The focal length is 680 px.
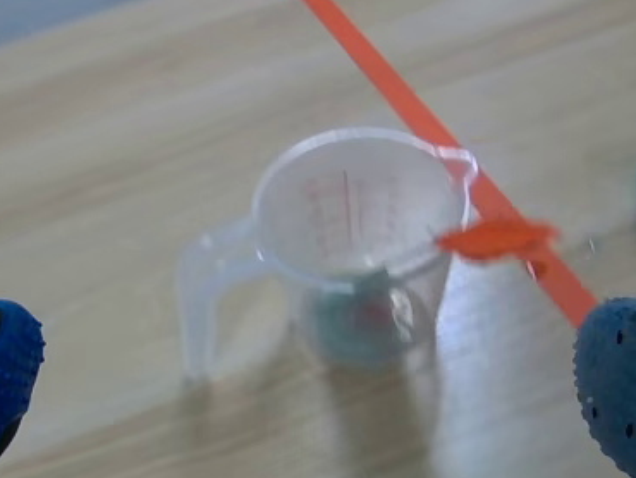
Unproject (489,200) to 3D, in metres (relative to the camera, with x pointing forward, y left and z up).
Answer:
(0.412, -0.100, 0.022)

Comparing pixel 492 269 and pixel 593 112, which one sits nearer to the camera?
pixel 492 269

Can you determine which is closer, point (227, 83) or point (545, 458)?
point (545, 458)

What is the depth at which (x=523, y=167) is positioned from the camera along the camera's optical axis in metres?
0.427

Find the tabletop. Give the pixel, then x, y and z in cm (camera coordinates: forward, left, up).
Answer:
(47, 133), at (48.8, 19.9, 7.8)

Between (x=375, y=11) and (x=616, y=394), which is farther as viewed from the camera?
(x=375, y=11)

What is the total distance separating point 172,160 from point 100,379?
0.169 m

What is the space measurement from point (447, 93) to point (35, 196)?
288mm

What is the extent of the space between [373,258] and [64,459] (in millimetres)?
192

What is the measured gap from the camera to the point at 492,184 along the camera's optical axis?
0.420m

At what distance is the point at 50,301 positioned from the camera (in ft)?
1.261

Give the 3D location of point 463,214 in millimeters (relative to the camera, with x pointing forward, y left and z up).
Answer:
(294, -61, 10)

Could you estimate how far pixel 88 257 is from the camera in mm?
405

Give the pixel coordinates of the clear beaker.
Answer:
(354, 243)

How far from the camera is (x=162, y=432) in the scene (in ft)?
1.067

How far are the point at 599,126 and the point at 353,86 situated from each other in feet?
0.532

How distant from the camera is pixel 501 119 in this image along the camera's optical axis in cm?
45.8

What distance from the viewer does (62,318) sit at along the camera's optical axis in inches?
14.77

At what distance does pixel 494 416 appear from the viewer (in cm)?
32.0
